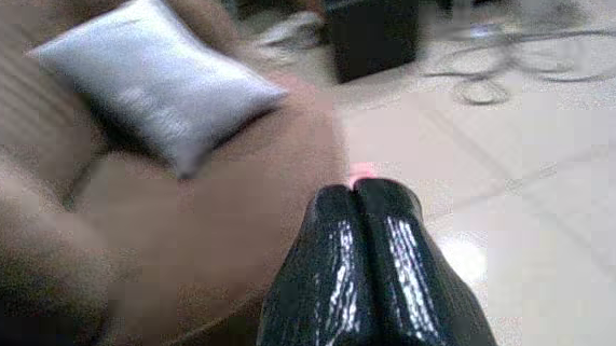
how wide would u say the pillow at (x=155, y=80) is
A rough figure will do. My estimate is 24 cm.
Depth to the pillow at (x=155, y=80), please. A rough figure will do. 82 cm, roughly.
